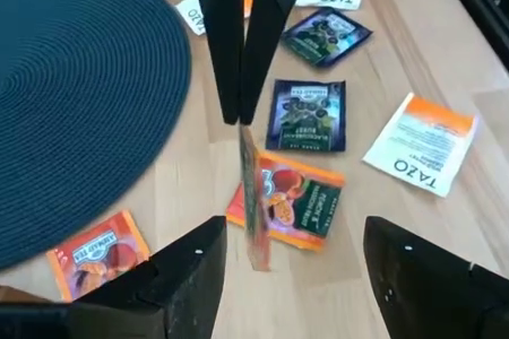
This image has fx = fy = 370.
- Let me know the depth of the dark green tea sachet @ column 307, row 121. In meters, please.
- 0.310 meters
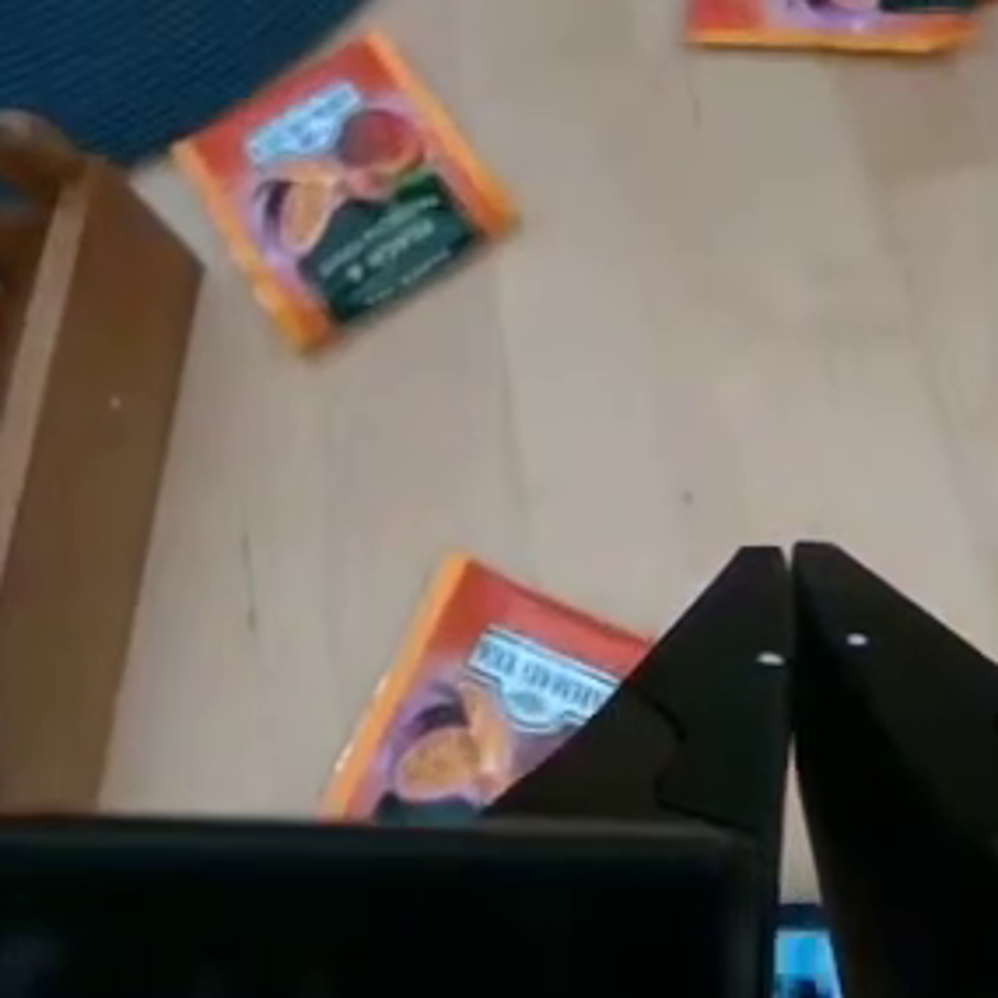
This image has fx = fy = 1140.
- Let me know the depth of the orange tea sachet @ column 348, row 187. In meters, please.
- 0.288 meters
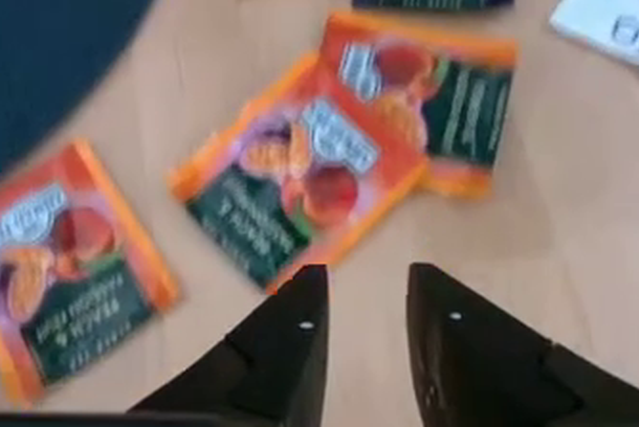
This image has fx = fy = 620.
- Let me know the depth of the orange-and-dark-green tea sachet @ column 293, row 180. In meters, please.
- 0.228 meters
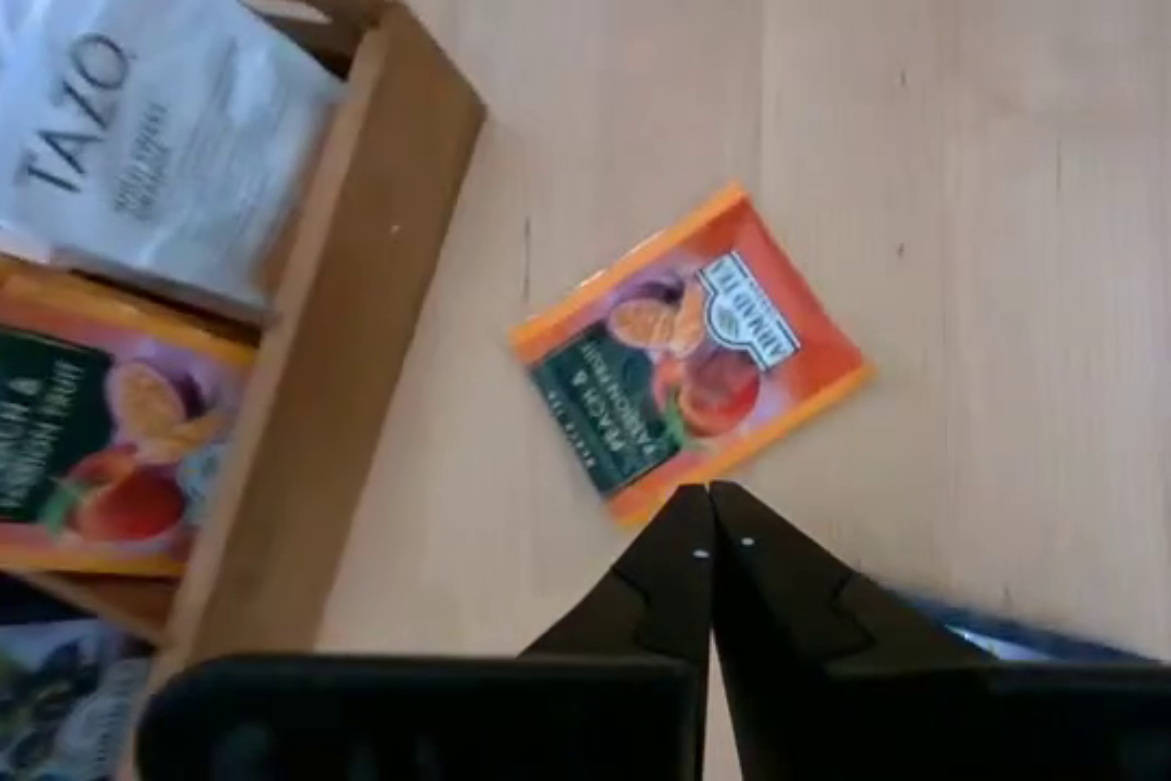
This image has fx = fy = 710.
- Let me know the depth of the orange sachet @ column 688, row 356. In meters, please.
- 0.184 meters
